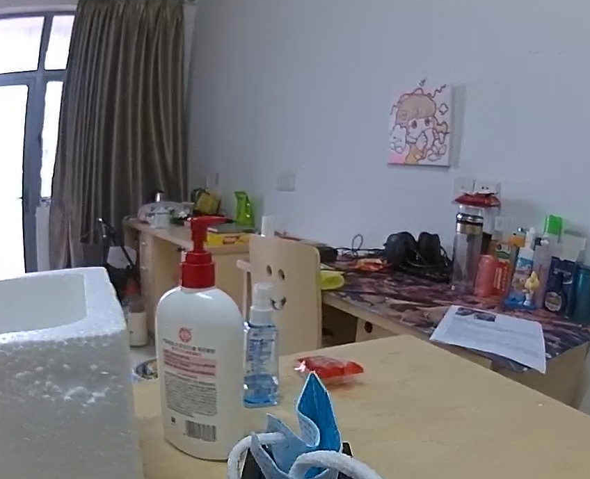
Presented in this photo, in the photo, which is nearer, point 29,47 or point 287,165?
point 287,165

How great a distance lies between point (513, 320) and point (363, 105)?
1.168 m

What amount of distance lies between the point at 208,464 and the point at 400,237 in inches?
41.46

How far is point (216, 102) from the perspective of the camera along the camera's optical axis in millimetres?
3056

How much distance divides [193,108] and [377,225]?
7.802ft

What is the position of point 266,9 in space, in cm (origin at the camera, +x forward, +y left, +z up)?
(243.7, 17.6, 148.3)

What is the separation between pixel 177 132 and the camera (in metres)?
3.527

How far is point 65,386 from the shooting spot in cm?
15.3

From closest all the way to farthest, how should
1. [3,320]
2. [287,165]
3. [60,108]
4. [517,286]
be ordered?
[3,320], [517,286], [287,165], [60,108]

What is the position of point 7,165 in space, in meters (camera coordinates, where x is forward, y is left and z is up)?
(2.949, 2.331, 0.767)

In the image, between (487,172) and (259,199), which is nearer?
(487,172)

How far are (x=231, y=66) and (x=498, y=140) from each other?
214.3cm

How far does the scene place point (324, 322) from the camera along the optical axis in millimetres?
1035

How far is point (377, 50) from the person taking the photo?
5.394 ft

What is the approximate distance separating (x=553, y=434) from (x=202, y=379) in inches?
14.98

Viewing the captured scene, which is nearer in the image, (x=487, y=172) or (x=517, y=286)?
(x=517, y=286)

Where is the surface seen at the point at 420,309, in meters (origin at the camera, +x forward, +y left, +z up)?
(0.869, -0.265, -0.140)

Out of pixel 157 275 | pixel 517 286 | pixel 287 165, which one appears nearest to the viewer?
pixel 517 286

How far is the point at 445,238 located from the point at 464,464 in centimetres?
113.2

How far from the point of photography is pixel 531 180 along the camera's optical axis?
43.69 inches

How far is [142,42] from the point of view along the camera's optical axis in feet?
10.772

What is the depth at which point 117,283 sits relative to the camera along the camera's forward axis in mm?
2784

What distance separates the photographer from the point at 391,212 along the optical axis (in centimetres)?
159.6
